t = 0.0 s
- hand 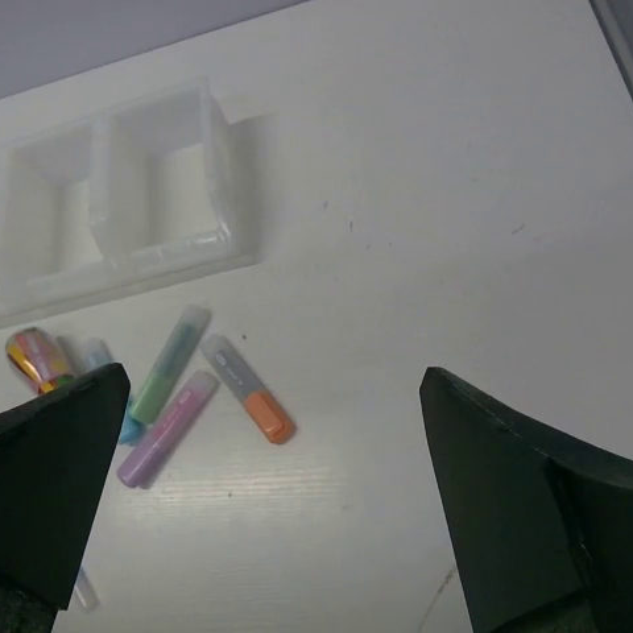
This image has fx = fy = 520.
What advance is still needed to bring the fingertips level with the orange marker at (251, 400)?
147 mm
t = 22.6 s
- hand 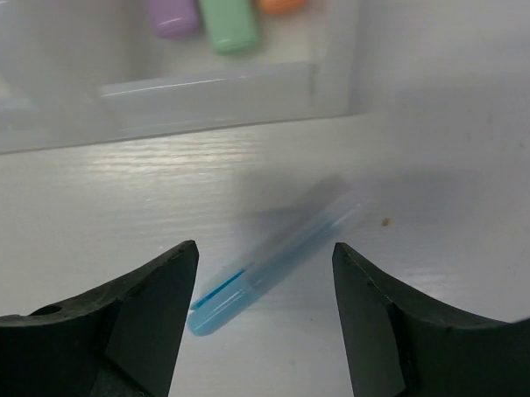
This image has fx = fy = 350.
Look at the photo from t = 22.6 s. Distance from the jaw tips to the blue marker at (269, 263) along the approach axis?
22 mm
